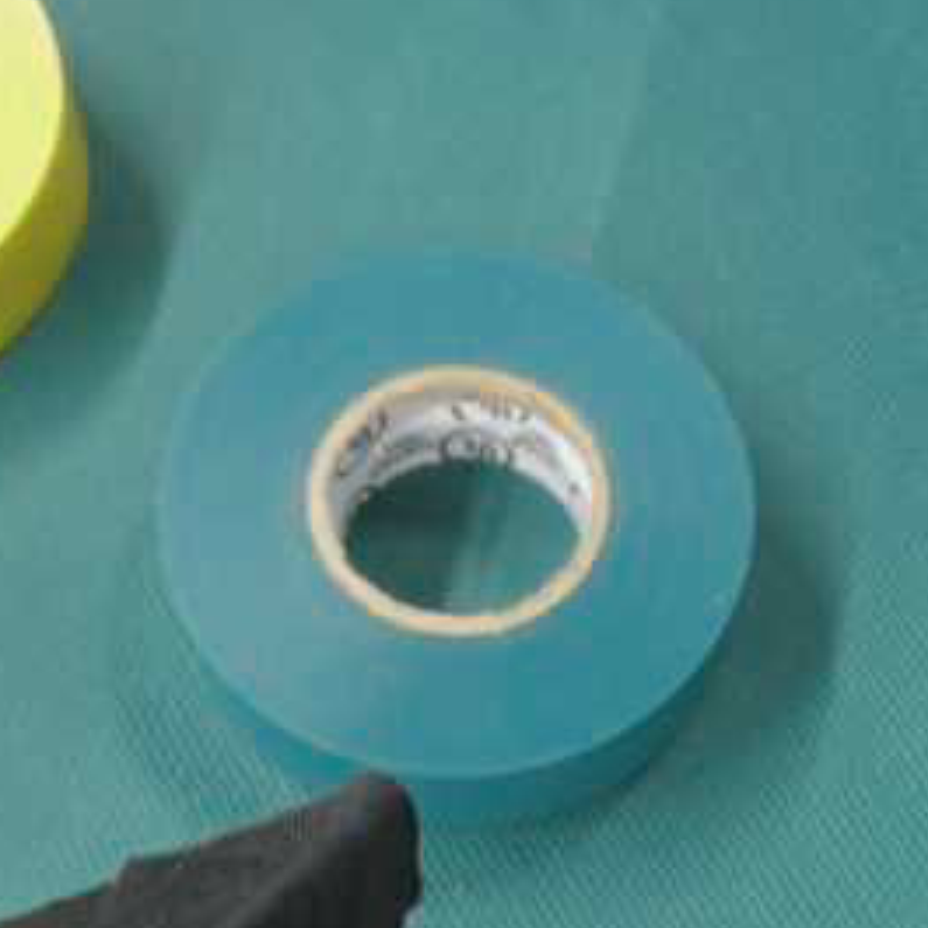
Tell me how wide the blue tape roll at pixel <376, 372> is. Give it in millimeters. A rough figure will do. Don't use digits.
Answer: Seventy-one millimetres.
